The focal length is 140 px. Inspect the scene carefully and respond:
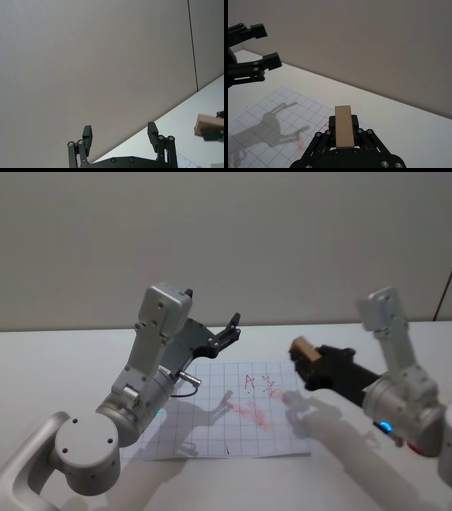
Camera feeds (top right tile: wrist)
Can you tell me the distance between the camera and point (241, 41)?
21.9cm

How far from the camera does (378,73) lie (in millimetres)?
364

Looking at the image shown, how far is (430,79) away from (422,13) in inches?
5.49

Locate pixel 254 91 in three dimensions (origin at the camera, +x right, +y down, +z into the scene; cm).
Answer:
(-25.7, 2.2, 41.8)

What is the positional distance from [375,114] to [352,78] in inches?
5.05

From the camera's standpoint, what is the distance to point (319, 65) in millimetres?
457

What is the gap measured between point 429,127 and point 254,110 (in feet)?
1.424

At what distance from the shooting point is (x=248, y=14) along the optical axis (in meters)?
0.496

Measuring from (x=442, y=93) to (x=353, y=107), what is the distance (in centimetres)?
20.5

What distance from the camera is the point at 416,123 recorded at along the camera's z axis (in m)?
0.323

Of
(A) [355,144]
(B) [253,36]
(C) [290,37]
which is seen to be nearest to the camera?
(A) [355,144]

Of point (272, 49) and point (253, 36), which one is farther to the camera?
point (272, 49)

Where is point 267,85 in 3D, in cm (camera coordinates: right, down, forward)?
(-22.6, 0.5, 43.4)

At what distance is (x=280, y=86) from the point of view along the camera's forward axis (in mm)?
428

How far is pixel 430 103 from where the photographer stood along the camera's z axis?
0.334m

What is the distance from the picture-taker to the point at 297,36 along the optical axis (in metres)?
0.443

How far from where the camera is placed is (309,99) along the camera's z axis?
383 mm

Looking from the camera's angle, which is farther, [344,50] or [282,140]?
[344,50]

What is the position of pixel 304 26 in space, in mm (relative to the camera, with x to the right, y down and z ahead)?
(-106, -168, 409)

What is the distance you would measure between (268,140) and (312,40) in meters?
0.290

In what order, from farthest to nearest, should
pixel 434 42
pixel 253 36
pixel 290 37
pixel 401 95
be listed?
pixel 290 37 → pixel 401 95 → pixel 434 42 → pixel 253 36

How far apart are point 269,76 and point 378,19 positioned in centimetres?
37.8

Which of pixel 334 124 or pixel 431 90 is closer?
pixel 334 124
